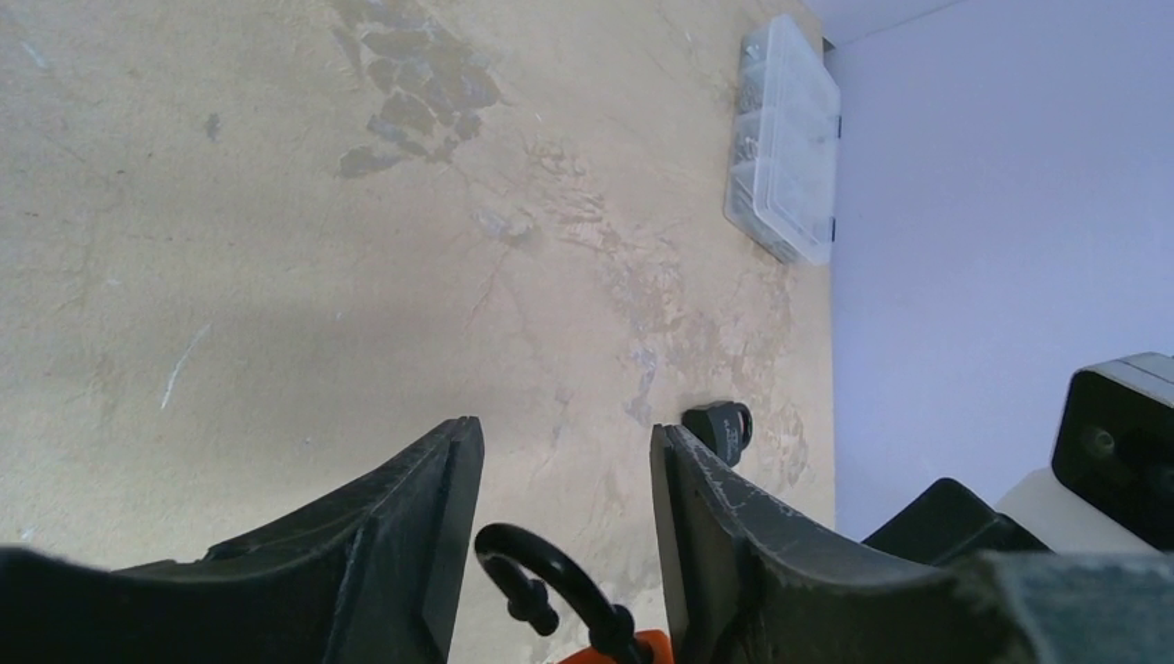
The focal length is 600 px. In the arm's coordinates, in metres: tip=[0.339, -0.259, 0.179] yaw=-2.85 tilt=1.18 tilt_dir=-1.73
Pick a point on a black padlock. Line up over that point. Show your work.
Black padlock: pixel (719, 422)
Going straight down, the gripper lands at: (302, 426)
Offset right in the image ≈ 0.300 m
Offset up in the image ≈ 0.002 m
Image right, in the arm's axes = (cos(yaw), sin(yaw)) = (cos(-2.85), sin(-2.85)) = (-0.958, -0.287)
Image up, in the arm's axes = (-sin(yaw), cos(yaw)) = (0.287, -0.958)
Move = offset right × image right + offset up × image up = 0.300 × (-0.958, -0.287) + 0.002 × (0.287, -0.958) = (-0.287, -0.088) m
Target = tip + move = (0.339, -0.259) + (-0.287, -0.088) = (0.052, -0.347) m
Distance to move = √((-0.287)² + (-0.088)²) = 0.300 m
Lined up before moving (within 0.02 m)? 0.300 ≥ 0.02, so no
